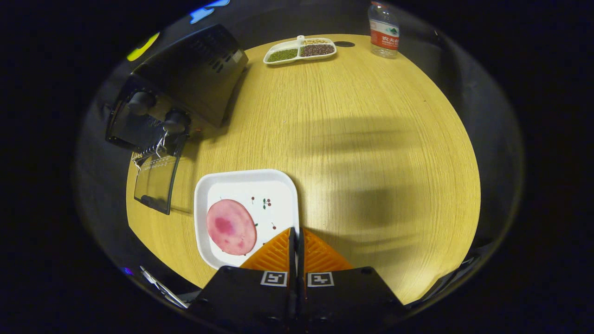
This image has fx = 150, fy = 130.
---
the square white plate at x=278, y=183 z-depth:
16.1 centimetres
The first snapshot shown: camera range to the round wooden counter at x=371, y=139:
14.7 centimetres
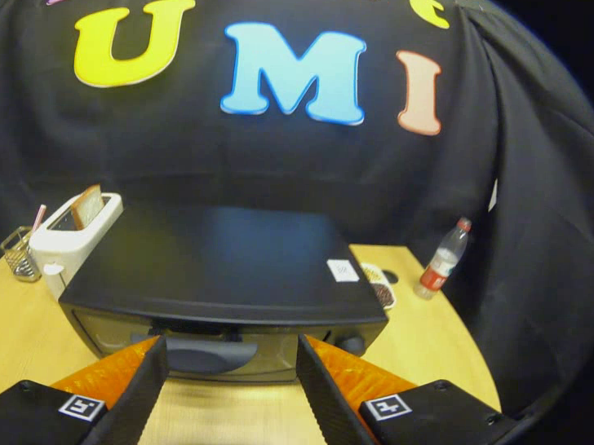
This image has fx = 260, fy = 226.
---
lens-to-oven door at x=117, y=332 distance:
17.6 centimetres
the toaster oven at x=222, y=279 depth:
23.4 centimetres
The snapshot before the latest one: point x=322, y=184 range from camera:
14.9 centimetres
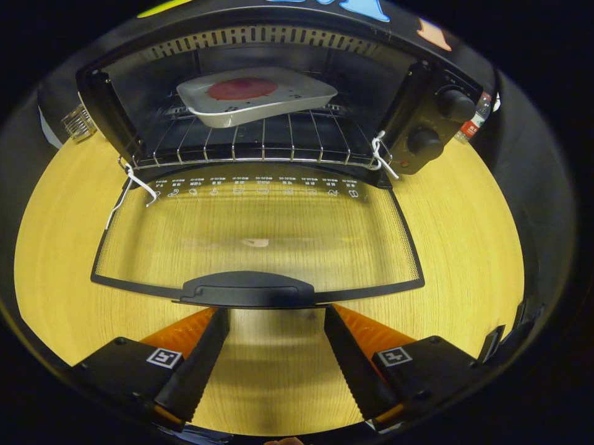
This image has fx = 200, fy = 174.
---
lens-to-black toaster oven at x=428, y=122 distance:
13.7 centimetres
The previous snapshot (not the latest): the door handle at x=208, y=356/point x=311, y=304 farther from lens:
Point x=311, y=304
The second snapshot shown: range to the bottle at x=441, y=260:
50.6 centimetres
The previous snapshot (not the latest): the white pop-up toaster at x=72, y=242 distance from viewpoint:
24.3 centimetres
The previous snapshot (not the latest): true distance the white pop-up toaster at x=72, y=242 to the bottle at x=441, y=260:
66.3 centimetres
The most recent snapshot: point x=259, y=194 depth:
20.2 centimetres
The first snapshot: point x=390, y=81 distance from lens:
16.6 centimetres
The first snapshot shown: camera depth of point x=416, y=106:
14.3 centimetres
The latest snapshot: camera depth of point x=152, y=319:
12.3 centimetres
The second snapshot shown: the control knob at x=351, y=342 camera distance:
22.2 centimetres
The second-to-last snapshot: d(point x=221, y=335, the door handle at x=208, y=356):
3.0 centimetres
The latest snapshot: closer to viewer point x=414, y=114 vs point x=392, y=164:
Point x=414, y=114
